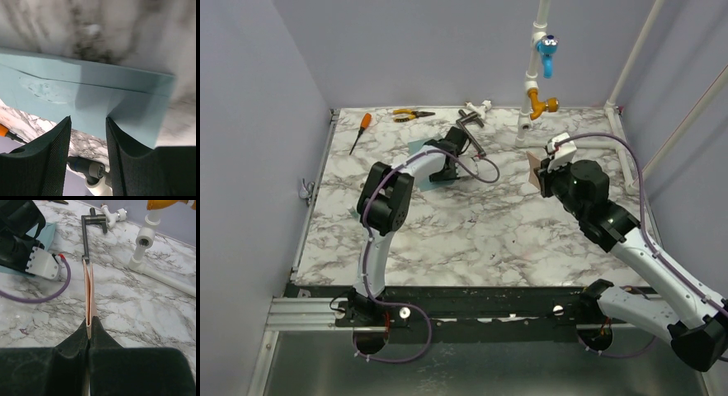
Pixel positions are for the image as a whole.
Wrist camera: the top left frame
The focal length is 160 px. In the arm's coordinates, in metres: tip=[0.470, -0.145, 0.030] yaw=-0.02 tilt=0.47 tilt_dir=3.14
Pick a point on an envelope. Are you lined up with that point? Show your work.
Envelope: pixel (86, 86)
Going straight down, the gripper lands at: (92, 113)
Offset right in the picture: about -0.005 m
Offset up in the picture: about 0.038 m
Picture right, in the arm's axes = (cos(yaw), sin(yaw)) = (cos(-0.02), sin(-0.02)) = (1.000, -0.020)
Picture up, in the arm's axes = (-sin(yaw), cos(yaw)) = (0.020, 1.000)
Move = offset right * picture right + offset up * picture up = -0.005 * (1.000, -0.020) + 0.038 * (0.020, 1.000) = (-0.004, 0.038) m
Goal = tip + move = (0.470, -0.145) + (-0.004, 0.038) = (0.466, -0.107) m
Length of the move = sqrt((-0.004)^2 + 0.038^2) = 0.038 m
Lined up (within 0.02 m)? 0.038 >= 0.02, so no
